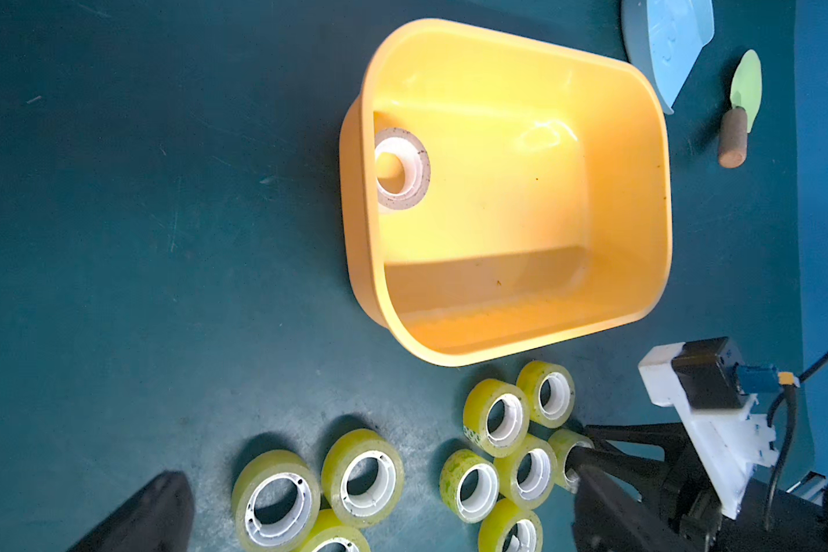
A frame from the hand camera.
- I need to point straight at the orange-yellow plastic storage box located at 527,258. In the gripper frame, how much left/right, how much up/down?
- Right by 112 millimeters, then down by 59 millimeters.
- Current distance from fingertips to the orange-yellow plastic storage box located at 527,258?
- 242 millimeters.
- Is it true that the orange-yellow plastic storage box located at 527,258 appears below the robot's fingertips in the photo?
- No.
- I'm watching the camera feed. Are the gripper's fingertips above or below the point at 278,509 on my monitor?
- Above.
